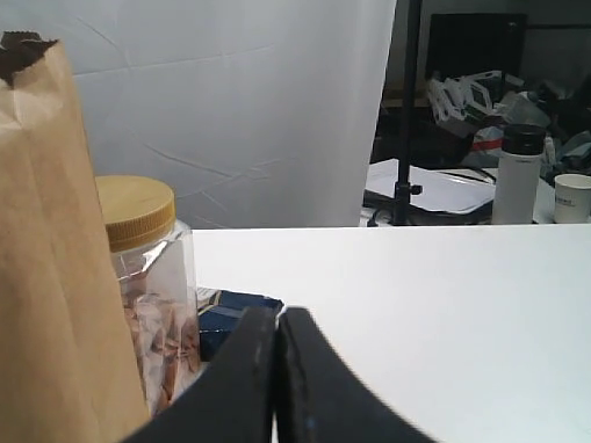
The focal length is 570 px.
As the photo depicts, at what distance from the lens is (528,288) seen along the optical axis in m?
0.562

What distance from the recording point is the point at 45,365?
166mm

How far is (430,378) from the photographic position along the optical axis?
43.9 centimetres

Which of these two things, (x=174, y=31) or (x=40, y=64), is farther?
(x=174, y=31)

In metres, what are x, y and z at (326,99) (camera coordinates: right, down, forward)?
(0.042, -0.166, 0.777)

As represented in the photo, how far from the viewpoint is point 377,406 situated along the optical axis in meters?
0.080

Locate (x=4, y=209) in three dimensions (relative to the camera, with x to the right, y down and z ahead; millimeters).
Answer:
(-74, -3, 143)

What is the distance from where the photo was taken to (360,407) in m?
0.078

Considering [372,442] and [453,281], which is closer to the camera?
[372,442]

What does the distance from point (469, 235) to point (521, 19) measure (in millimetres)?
1689

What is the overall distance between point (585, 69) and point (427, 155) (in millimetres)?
752

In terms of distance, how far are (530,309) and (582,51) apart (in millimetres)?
1912

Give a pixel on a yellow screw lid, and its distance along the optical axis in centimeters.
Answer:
[137, 211], 34.4 centimeters

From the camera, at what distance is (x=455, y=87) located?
2.034 metres

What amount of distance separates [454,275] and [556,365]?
0.488ft

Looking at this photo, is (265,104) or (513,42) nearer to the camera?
(265,104)

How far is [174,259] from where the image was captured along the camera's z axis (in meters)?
0.366

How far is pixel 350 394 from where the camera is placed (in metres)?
0.082
